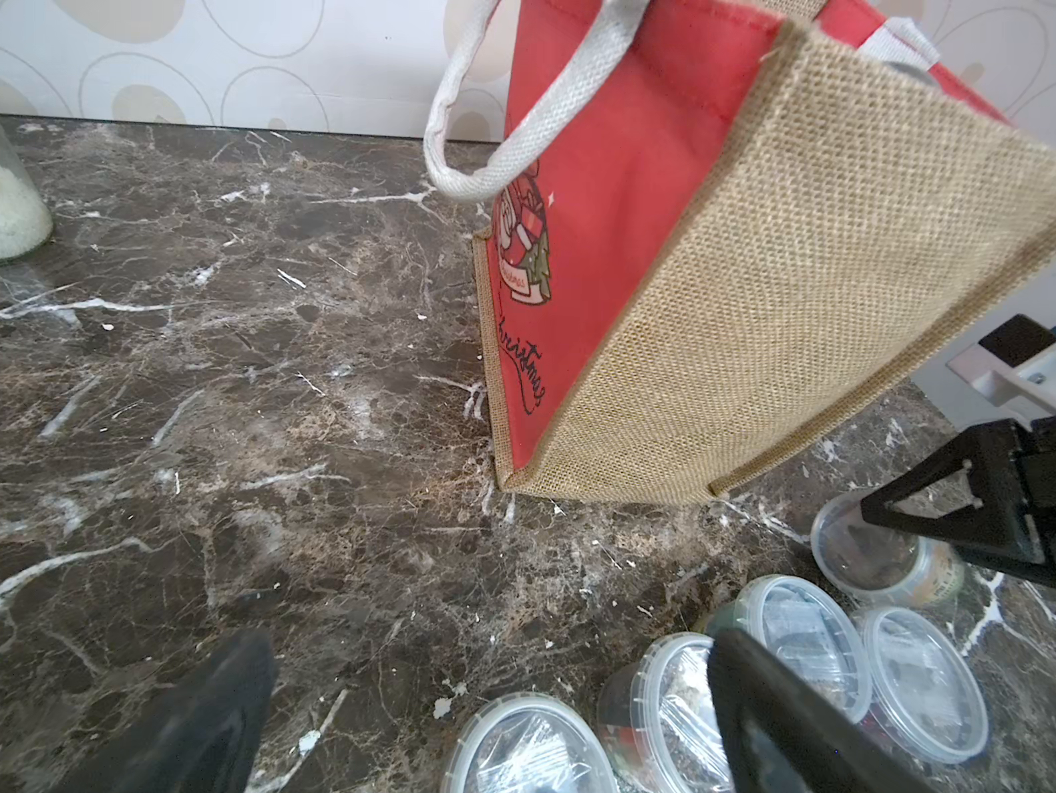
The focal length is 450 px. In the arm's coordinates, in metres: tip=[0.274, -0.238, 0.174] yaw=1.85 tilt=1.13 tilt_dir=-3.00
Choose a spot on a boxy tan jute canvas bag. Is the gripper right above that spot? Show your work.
Boxy tan jute canvas bag: at (875, 210)
Where the gripper would land: (398, 714)
Gap right in the picture: about 0.131 m
Gap up in the picture: about 0.131 m
Picture right, in the arm's axes = (cos(yaw), sin(yaw)) = (cos(1.85), sin(1.85)) = (-0.276, 0.961)
Picture up, in the arm's axes = (-sin(yaw), cos(yaw)) = (-0.961, -0.276)
Move = gap right * picture right + gap up * picture up = 0.131 * (-0.276, 0.961) + 0.131 * (-0.961, -0.276) = (-0.162, 0.090) m
Target = tip + move = (0.274, -0.238) + (-0.162, 0.090) = (0.112, -0.148) m
Length of the move = sqrt((-0.162)^2 + 0.090^2) = 0.185 m
Lined up (within 0.02 m)? 0.185 >= 0.02, so no
